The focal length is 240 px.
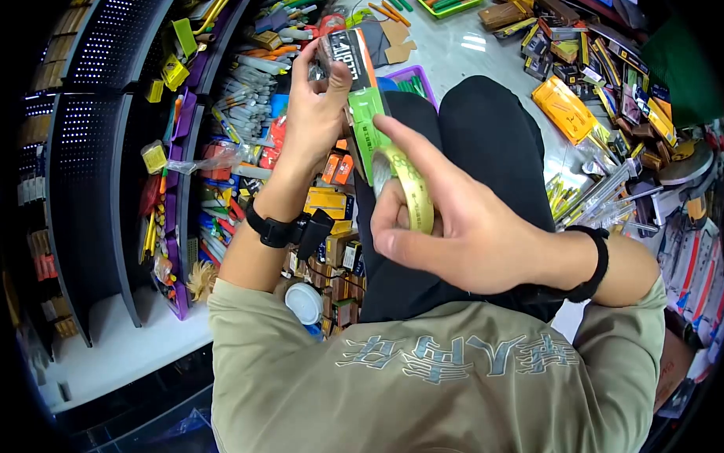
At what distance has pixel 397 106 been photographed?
1.045 ft

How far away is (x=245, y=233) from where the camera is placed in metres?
0.270

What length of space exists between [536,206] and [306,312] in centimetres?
89.6

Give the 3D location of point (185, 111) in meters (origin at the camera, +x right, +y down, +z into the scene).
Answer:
(-0.624, -0.395, 0.606)

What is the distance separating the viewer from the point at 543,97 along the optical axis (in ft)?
1.922

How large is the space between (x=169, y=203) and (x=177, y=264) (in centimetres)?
25.7

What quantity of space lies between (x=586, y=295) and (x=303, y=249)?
33.3 cm

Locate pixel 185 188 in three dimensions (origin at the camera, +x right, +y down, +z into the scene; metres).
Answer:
(-0.669, -0.141, 0.730)

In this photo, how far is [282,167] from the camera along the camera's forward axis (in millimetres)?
240

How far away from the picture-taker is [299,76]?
22.8cm

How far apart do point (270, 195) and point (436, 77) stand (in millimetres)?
834

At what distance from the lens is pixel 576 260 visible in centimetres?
13.0

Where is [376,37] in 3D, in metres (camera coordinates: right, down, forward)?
(0.054, -0.802, 0.801)

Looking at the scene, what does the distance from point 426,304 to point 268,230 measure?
24.6cm

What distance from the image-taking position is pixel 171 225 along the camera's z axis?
776 mm

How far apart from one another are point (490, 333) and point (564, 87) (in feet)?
2.941

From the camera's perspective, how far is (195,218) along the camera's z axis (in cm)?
104.4

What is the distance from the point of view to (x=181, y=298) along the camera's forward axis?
80.9 cm
